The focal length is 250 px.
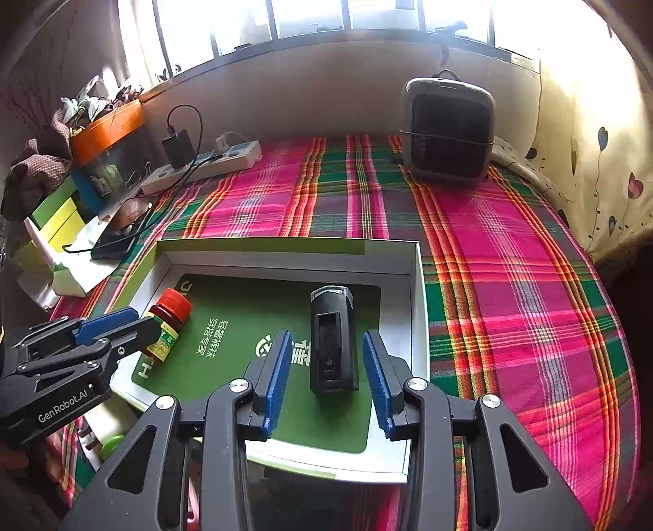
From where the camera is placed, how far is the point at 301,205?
274 millimetres

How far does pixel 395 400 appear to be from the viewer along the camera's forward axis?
0.07 meters

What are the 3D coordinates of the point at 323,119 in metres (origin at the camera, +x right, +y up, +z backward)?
(-0.003, 0.304, -0.426)

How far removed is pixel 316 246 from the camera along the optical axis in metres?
0.18

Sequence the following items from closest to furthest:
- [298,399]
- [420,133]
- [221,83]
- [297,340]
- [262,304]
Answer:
[298,399] < [297,340] < [262,304] < [420,133] < [221,83]

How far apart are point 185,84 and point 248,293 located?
0.55 metres

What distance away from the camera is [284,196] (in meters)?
0.29

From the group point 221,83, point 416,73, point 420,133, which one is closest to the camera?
point 420,133

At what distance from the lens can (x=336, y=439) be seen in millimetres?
120

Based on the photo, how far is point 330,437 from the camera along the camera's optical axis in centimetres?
12.1

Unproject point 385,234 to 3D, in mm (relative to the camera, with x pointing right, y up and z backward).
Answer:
(56, 37, -228)

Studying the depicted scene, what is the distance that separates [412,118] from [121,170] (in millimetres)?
630

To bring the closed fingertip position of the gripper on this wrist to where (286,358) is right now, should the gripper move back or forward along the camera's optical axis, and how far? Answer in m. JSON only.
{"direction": "back", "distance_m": 0.027}

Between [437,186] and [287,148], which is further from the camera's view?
[287,148]

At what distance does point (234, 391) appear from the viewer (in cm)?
7.4

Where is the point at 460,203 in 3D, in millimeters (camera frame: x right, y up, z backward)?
(157, 82, -252)

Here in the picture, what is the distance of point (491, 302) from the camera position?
165 millimetres

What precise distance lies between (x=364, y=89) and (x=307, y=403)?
1.597ft

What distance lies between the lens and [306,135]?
453 millimetres

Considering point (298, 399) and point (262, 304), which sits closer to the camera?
point (298, 399)

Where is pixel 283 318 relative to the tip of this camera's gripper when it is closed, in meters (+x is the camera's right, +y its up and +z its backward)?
(-0.031, 0.005, -0.049)

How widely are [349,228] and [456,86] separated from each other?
21.3 centimetres

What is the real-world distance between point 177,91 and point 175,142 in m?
0.21

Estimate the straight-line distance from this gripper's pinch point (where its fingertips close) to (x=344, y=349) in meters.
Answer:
0.01

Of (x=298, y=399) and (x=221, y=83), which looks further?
(x=221, y=83)

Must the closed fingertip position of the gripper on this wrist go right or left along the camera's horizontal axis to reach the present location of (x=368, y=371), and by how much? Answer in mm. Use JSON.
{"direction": "right", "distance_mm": 18}

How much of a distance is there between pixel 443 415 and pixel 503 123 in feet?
1.78
